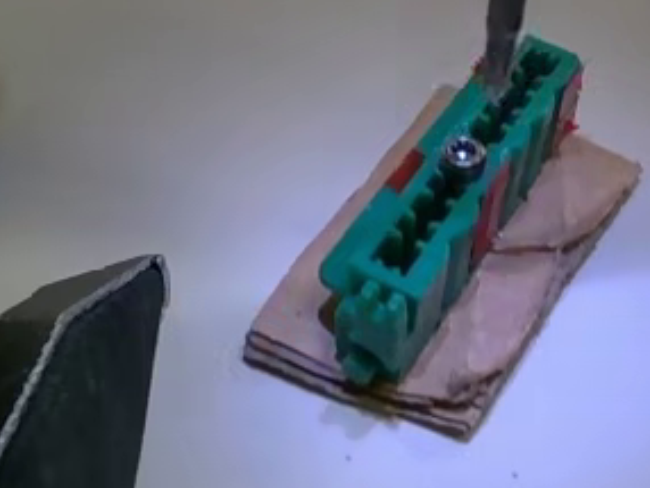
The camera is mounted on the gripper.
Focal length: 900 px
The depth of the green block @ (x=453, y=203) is 10 cm.
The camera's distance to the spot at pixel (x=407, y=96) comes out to 13 cm.
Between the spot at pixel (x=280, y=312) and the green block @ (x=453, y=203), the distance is 2 cm.
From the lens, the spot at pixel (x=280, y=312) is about 10 cm away.
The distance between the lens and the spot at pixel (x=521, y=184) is 11 cm.
